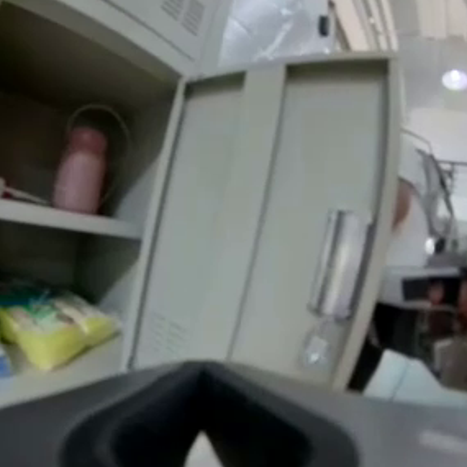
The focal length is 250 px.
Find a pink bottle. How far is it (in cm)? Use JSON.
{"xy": [82, 171], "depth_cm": 36.0}
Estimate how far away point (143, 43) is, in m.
0.242
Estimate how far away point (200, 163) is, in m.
0.293
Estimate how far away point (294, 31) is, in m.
0.580
